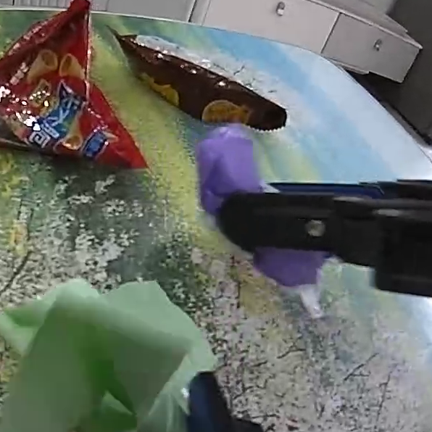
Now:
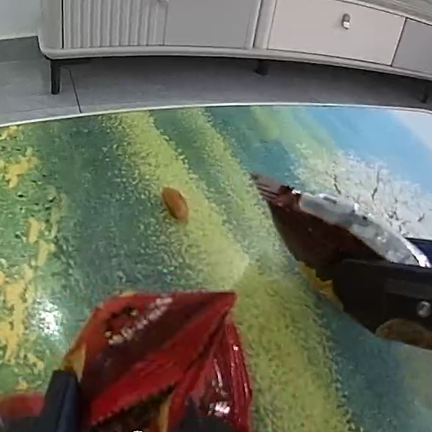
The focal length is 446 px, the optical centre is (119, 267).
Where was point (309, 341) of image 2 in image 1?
[165, 118]
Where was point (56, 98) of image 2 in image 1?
hidden
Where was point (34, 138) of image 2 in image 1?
out of view
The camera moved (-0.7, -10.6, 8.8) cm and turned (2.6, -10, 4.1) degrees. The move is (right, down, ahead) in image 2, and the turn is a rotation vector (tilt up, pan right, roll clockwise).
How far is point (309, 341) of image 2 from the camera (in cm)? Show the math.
In image 1: (165, 118)
Lens distortion: too large to triangulate
Estimated depth ~ 15.4 cm
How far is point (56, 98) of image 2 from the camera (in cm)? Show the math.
In image 1: hidden, so can't triangulate
Estimated depth ~ 121.0 cm
